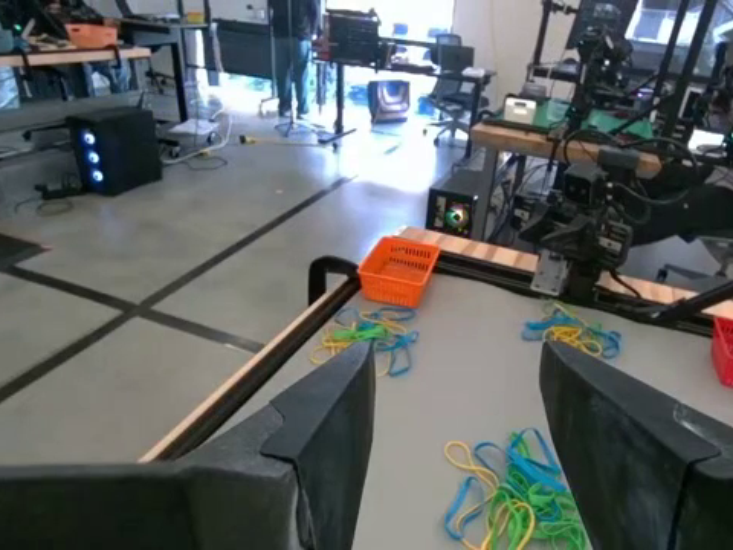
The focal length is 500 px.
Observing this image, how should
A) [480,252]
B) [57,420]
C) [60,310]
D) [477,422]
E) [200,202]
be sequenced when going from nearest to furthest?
[477,422]
[480,252]
[57,420]
[60,310]
[200,202]

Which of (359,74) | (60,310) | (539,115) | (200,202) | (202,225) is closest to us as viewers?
(539,115)

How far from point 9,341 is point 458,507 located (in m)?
2.056

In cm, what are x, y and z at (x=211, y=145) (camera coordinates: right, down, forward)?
(-125.5, -105.5, 417.9)

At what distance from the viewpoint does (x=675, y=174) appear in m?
1.876

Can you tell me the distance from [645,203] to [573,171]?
16.8 centimetres

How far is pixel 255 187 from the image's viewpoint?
351.3 cm

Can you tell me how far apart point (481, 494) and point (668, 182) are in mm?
1871

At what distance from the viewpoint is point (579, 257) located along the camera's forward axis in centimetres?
66.9

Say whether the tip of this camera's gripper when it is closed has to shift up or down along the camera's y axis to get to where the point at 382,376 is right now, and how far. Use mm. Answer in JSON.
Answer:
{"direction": "down", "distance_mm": 117}

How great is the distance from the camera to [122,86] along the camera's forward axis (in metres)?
3.352

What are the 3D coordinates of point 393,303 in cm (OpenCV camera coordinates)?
(4.6, 4.7, 81.8)

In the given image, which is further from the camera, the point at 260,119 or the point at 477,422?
the point at 260,119

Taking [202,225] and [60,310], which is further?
[202,225]

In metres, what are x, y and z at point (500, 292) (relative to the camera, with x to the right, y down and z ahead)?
(0.240, 0.032, 0.868)

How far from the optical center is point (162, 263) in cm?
254.5

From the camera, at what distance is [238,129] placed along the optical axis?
4.693m

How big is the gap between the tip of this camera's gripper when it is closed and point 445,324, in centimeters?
67.9

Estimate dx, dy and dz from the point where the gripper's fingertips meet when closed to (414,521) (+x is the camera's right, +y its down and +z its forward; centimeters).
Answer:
(2.8, 22.4, 37.4)

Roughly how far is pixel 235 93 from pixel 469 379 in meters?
4.906

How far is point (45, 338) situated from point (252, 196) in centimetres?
164.7

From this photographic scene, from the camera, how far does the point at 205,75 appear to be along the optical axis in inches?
195.23

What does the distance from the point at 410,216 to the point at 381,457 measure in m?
2.716

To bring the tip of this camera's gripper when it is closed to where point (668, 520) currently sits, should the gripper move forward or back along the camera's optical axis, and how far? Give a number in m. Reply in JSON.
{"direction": "back", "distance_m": 0.050}

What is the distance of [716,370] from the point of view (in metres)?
0.688

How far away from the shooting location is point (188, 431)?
555 millimetres
